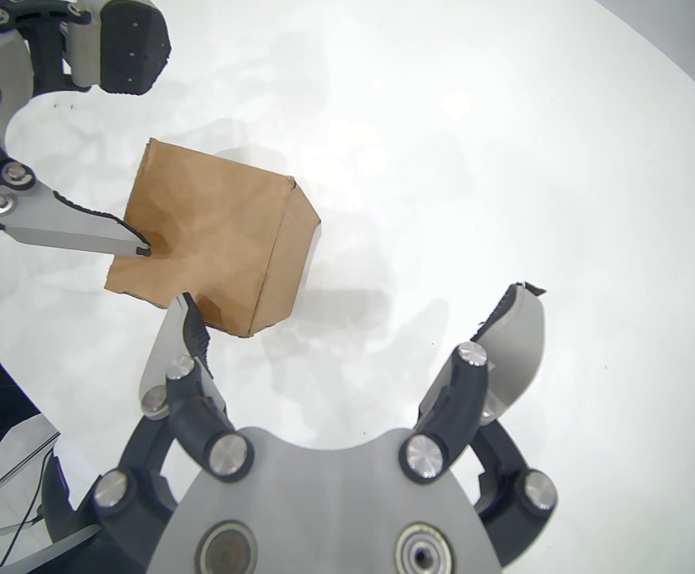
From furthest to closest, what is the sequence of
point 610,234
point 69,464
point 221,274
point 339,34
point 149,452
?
point 69,464, point 339,34, point 610,234, point 221,274, point 149,452

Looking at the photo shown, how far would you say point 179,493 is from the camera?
213 mm

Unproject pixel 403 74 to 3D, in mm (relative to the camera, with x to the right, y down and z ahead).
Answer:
(54, -157, 196)

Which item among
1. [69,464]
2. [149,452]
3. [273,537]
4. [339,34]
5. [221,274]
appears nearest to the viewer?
[273,537]

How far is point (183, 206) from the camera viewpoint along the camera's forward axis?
126 millimetres

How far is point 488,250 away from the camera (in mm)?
189

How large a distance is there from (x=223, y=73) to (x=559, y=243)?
299 millimetres

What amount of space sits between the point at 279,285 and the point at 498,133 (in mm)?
198

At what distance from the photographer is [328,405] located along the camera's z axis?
200mm

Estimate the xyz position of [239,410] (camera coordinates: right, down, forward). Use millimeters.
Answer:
(-76, 109, 207)

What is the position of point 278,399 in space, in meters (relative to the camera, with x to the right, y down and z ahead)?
(-0.044, 0.099, 0.204)

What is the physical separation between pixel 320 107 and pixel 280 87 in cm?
3.7

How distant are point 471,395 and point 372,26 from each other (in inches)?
10.56

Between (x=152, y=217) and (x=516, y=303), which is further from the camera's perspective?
(x=152, y=217)

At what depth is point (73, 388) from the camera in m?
0.22

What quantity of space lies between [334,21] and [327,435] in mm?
333

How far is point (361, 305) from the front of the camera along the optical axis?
0.20 m

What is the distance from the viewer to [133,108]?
218mm

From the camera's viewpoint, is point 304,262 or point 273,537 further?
point 304,262

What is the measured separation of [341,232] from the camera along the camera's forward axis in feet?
0.65

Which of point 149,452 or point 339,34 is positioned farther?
point 339,34

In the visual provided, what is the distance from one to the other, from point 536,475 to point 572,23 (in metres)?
0.33

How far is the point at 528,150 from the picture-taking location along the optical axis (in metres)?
0.19
